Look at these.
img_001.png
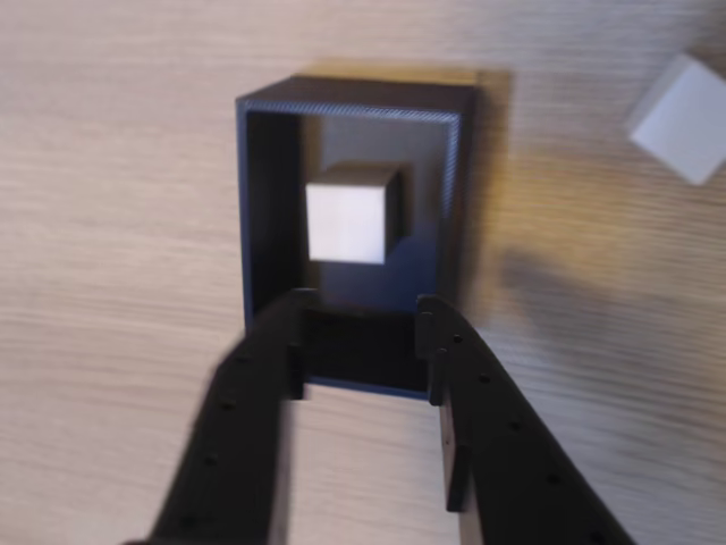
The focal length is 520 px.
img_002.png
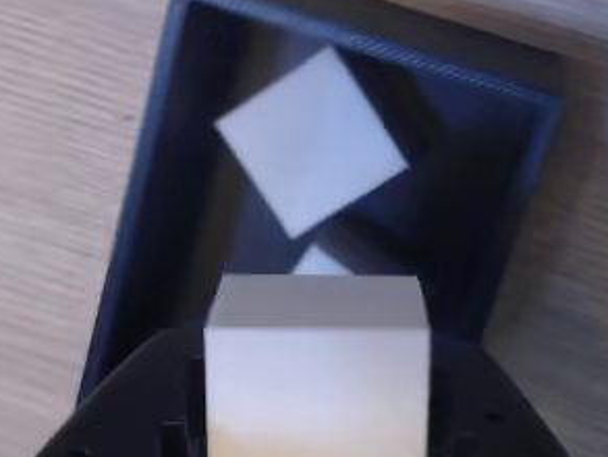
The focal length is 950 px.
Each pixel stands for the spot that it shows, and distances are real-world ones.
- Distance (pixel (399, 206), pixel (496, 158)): 18 mm
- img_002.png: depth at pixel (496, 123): 150 mm
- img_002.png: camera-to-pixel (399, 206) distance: 157 mm
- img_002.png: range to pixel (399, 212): 157 mm
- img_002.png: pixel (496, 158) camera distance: 152 mm
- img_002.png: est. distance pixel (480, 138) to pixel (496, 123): 4 mm
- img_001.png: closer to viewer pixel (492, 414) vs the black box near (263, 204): pixel (492, 414)
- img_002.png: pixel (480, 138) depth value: 152 mm
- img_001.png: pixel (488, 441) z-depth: 78 mm
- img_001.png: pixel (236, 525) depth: 63 mm
